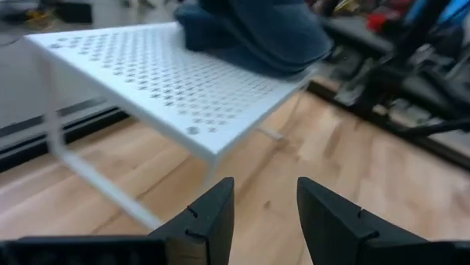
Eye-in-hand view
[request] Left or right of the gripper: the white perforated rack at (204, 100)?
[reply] Left
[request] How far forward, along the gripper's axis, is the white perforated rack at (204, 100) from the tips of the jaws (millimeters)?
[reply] 146 mm
